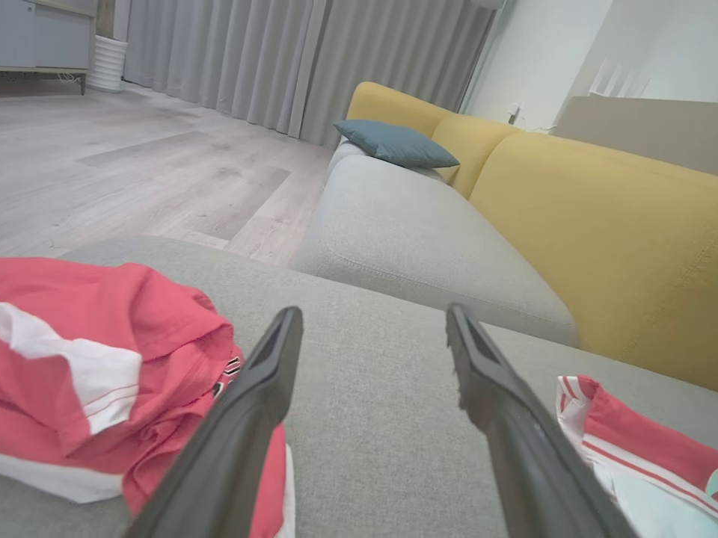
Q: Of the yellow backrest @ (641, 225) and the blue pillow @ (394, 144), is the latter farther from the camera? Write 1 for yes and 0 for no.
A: 1
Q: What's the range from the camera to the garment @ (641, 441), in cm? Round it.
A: Approximately 28 cm.
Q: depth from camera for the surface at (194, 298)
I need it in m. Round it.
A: It's about 0.29 m away.
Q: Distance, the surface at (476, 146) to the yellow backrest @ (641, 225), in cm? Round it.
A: About 114 cm apart.
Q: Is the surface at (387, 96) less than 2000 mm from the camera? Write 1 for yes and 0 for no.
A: 0
